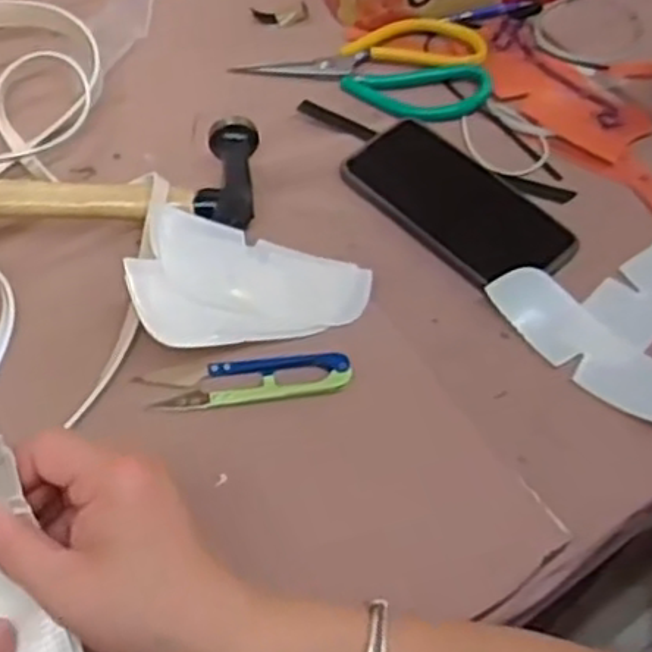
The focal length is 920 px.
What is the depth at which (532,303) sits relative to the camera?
576mm

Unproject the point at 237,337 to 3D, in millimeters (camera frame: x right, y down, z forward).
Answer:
(-51, 5, 519)

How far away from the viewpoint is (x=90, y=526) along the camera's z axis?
1.150ft

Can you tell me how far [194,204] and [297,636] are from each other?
288mm

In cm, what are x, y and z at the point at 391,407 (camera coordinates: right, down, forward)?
(3.4, 4.3, 50.7)

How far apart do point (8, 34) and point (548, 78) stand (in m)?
0.412

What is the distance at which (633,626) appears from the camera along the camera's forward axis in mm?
1104

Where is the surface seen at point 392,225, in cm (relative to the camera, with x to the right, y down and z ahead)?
(4.2, -6.7, 60.7)

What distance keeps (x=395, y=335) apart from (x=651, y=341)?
152 millimetres

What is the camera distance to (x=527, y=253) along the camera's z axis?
600 millimetres

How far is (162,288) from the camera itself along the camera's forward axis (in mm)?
501

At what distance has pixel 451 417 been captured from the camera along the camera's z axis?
50.7 cm

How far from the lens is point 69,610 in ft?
1.134

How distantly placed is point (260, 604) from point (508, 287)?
0.287 m

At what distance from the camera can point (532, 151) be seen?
2.164 ft

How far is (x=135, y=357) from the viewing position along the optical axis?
517mm

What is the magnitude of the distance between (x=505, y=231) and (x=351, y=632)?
1.038ft
